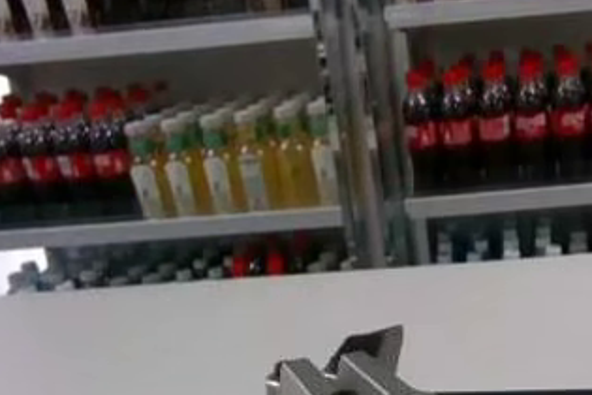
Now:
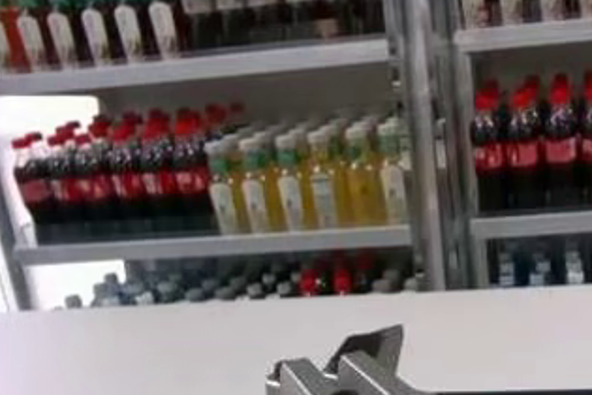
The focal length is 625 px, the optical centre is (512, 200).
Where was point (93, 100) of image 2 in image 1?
[2, 79]
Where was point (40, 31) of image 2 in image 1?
out of view
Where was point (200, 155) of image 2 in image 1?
[119, 136]
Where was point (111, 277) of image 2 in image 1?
[30, 265]
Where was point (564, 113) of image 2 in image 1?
[498, 90]
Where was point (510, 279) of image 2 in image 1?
[447, 258]
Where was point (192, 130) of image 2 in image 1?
[111, 110]
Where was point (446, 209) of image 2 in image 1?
[380, 189]
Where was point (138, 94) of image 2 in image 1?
[50, 73]
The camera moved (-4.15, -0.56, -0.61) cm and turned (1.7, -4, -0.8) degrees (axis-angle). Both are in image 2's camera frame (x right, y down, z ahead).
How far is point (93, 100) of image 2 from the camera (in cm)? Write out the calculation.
Same point in image 1: (2, 79)
Lens distortion: too large to triangulate
Estimated depth: about 163.4 cm
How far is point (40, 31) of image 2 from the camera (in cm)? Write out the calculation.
Same point in image 1: out of view, so can't triangulate
Estimated depth: about 125.7 cm
